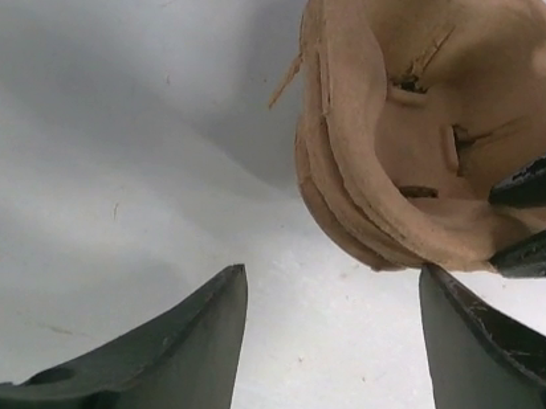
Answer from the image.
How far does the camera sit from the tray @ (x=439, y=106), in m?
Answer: Approximately 0.193 m.
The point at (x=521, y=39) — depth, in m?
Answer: Roughly 0.174 m from the viewpoint.
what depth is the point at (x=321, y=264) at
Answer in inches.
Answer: Around 8.5 in.
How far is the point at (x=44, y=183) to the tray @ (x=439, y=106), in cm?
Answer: They're about 14.4 cm apart.
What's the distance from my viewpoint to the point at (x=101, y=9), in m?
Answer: 0.179 m.
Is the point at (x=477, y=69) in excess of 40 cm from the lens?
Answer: no
